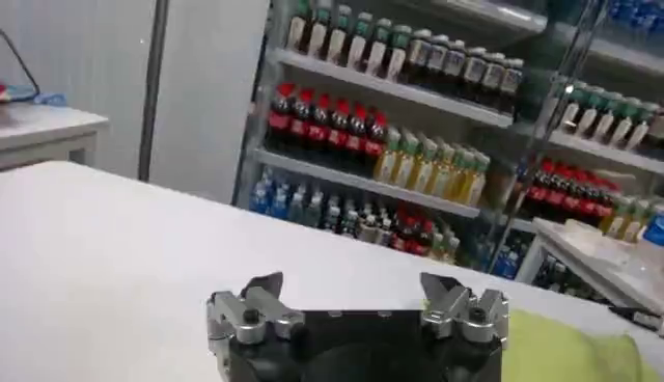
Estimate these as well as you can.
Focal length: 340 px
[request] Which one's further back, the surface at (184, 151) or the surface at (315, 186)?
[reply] surface at (184, 151)
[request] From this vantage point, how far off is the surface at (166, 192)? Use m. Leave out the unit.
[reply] 0.57
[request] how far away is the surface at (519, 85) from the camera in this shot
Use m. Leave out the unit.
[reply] 1.27
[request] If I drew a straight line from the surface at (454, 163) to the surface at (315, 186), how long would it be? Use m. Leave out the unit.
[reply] 0.57
